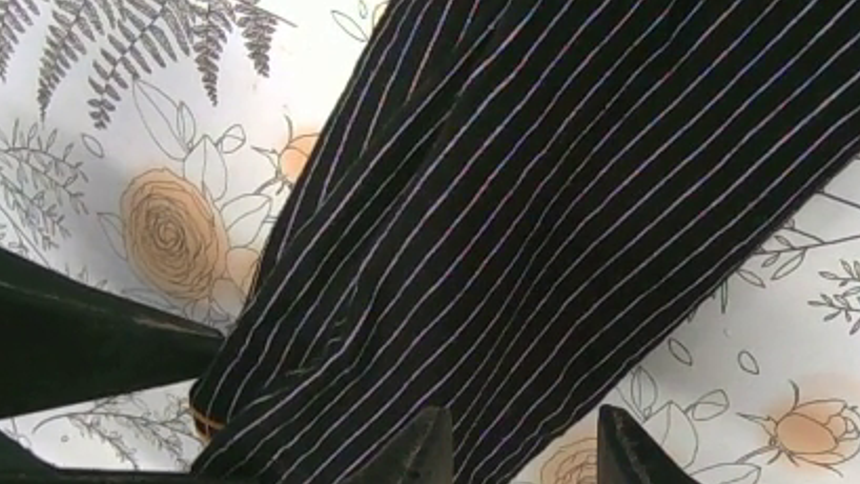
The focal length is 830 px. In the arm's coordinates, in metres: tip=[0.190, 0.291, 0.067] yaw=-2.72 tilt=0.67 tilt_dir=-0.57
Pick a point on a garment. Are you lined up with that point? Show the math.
Garment: pixel (663, 11)
Where the gripper would land if lowered vertically: (598, 353)
Error right in the image: about 0.013 m
Error up in the image: about 0.072 m
Image right, in the arm's axes = (cos(yaw), sin(yaw)) = (cos(-2.72), sin(-2.72)) = (-0.912, -0.409)
Image up, in the arm's axes = (-sin(yaw), cos(yaw)) = (0.409, -0.912)
Move = error right * image right + error up * image up = 0.013 * (-0.912, -0.409) + 0.072 * (0.409, -0.912) = (0.018, -0.071) m
Target = tip + move = (0.190, 0.291) + (0.018, -0.071) = (0.208, 0.220) m
Length of the move = sqrt(0.018^2 + (-0.071)^2) = 0.073 m
Lined up (within 0.02 m)? 0.073 >= 0.02, so no
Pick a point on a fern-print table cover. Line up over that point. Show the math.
Fern-print table cover: pixel (125, 5)
Where the gripper would land if lowered vertically: (598, 353)
Error right in the image: about -0.139 m
Error up in the image: about 0.077 m
Image right, in the arm's axes = (cos(yaw), sin(yaw)) = (cos(-2.72), sin(-2.72)) = (-0.912, -0.409)
Image up, in the arm's axes = (-sin(yaw), cos(yaw)) = (0.409, -0.912)
Move = error right * image right + error up * image up = -0.139 * (-0.912, -0.409) + 0.077 * (0.409, -0.912) = (0.158, -0.013) m
Target = tip + move = (0.190, 0.291) + (0.158, -0.013) = (0.348, 0.278) m
Length of the move = sqrt(0.158^2 + (-0.013)^2) = 0.159 m
Lined up before the move (within 0.02 m)? 0.159 >= 0.02, so no
